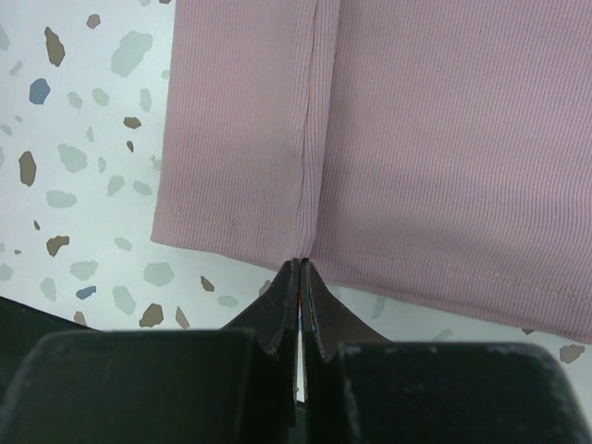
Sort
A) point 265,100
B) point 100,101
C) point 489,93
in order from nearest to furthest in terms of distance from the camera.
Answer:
point 489,93 → point 265,100 → point 100,101

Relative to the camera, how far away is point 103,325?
0.223m

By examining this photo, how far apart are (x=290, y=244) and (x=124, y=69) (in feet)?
0.411

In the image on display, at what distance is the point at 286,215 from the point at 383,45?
0.088m

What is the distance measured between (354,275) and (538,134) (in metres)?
0.100

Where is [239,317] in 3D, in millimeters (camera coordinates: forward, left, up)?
(89, 16, -22)

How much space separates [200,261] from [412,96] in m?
0.135

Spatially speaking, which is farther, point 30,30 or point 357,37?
point 30,30

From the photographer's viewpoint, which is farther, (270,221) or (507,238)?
(270,221)

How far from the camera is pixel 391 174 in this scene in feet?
0.536

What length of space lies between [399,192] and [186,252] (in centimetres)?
11.7

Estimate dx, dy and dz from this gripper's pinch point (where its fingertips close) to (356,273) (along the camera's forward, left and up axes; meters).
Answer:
(0.028, -0.027, -0.004)

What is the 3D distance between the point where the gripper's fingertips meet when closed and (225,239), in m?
0.057

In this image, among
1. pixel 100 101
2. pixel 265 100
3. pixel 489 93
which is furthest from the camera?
pixel 100 101

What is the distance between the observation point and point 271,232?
0.183 m

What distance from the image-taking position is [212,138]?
0.181 meters

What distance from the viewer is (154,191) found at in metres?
0.197

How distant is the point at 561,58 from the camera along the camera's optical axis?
14.4 cm

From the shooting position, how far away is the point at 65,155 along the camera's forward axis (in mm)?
205

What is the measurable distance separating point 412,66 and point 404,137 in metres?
0.030

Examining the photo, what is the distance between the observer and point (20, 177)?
0.704ft

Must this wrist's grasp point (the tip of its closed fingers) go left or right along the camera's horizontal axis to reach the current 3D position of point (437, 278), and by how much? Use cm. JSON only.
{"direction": "right", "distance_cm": 6.4}

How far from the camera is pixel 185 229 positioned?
0.630 ft

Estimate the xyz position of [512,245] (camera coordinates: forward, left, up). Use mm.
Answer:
(157, -91, -8)

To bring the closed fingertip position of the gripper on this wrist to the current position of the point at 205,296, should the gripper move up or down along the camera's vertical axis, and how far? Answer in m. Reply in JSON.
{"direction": "down", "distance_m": 0.020}

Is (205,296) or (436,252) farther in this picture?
(205,296)

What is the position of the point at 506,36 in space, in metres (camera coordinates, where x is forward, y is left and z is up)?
(0.147, -0.083, 0.078)
